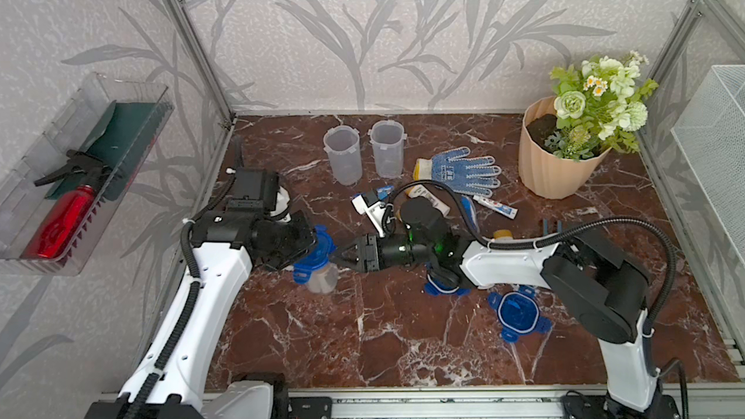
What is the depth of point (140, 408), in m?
0.38
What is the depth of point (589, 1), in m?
1.02
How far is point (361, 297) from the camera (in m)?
0.90
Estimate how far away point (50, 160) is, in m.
0.67
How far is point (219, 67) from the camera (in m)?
1.14
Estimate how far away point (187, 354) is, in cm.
42.6
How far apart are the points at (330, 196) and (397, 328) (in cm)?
35.8
